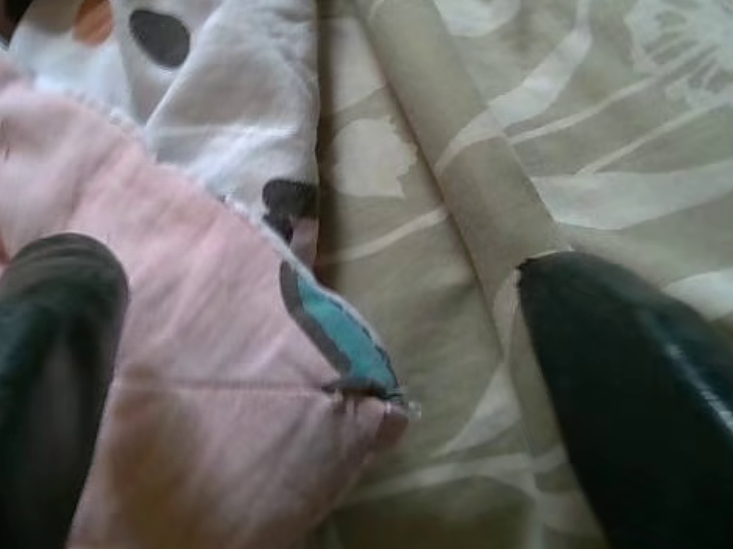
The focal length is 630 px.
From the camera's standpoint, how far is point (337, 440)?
0.406 ft

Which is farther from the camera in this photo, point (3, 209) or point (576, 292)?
point (3, 209)

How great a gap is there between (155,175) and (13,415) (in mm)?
102

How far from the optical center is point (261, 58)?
177mm

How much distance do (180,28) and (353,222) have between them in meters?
0.080

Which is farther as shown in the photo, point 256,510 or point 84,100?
point 84,100

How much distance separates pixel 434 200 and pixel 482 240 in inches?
0.82

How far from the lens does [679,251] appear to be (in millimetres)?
162

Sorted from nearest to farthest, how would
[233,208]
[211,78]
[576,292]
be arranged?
[576,292] → [233,208] → [211,78]

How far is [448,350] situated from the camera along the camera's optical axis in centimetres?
16.4

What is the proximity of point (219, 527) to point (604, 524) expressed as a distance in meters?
0.069

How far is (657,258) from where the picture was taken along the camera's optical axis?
0.532 feet

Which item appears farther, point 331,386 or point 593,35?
point 593,35

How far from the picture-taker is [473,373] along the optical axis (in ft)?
0.532

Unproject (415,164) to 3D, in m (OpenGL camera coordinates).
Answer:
(0.014, 0.032, -0.182)

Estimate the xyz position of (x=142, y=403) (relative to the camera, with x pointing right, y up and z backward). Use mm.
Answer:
(-44, -25, -122)

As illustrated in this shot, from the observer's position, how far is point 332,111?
0.617 ft

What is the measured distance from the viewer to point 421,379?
0.164 metres

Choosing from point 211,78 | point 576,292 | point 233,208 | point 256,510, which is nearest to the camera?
point 576,292

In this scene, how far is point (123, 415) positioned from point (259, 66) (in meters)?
0.105

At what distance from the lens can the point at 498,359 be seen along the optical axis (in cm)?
16.2

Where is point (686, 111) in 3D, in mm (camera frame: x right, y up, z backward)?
(87, 45, -173)

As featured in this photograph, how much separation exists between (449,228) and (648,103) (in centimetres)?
6.6
